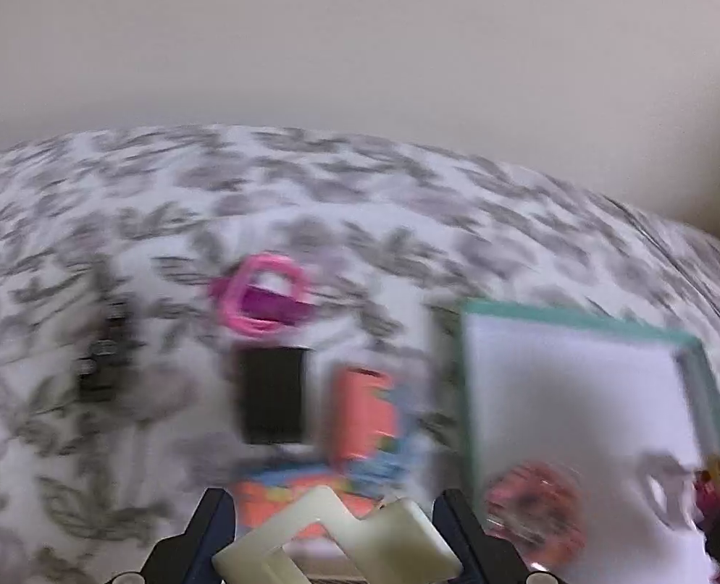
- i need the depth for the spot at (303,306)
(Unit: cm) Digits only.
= 29.0
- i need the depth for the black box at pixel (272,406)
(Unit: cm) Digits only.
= 23.7
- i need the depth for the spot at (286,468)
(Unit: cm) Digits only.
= 22.6
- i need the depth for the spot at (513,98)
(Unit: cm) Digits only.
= 43.1
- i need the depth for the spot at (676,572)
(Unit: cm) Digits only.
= 20.7
